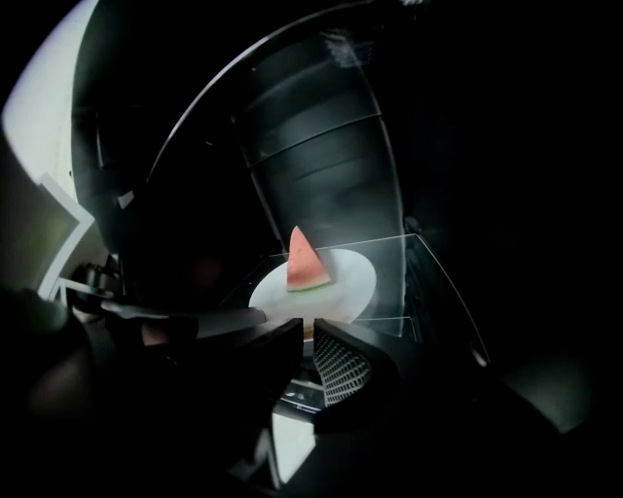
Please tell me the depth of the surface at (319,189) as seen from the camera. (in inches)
~10.8 in
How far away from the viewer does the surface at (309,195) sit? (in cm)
~28.7 cm
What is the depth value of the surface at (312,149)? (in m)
~0.243 m
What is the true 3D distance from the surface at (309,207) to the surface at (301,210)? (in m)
~0.019 m
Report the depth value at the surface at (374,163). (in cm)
~22.4 cm
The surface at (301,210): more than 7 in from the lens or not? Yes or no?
Yes
